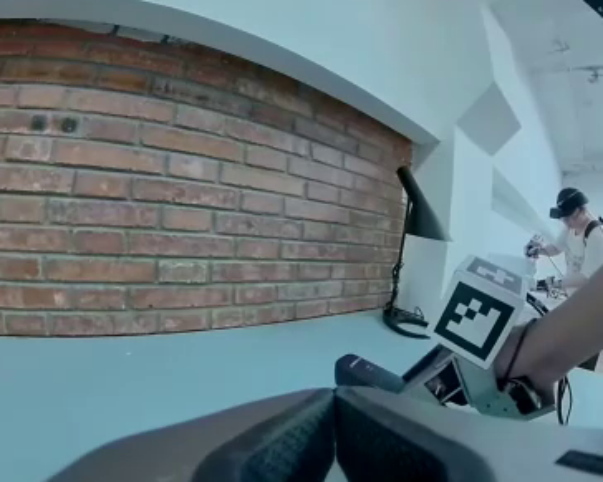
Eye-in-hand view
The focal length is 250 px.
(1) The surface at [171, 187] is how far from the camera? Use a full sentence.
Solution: The distance between the camera and the surface at [171, 187] comes out to 0.526 metres.
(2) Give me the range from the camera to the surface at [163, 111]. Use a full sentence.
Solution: Relative to the camera, the surface at [163, 111] sits at a depth of 0.501 metres.
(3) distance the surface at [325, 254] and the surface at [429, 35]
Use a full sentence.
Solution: The distance of the surface at [325, 254] from the surface at [429, 35] is about 0.936 metres.
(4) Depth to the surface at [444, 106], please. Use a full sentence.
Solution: The depth of the surface at [444, 106] is 0.791 metres.
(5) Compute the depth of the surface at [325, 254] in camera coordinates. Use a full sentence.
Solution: The surface at [325, 254] is at a depth of 0.749 metres.
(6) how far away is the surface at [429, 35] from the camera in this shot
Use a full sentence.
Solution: The surface at [429, 35] is at a depth of 0.747 metres.
